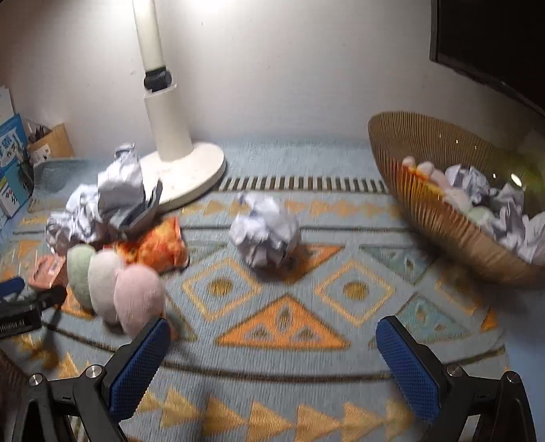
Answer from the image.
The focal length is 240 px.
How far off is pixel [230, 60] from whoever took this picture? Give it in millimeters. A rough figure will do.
It's roughly 269 mm from the lens.
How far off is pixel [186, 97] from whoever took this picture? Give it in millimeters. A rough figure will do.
It's roughly 302 mm from the lens.
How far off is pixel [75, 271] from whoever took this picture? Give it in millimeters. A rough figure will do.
It's roughly 138 mm from the lens.
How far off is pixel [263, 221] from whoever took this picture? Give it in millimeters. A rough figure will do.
It's roughly 158 mm from the lens.
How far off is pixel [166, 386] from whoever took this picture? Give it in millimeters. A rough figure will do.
It's roughly 114 mm from the lens.
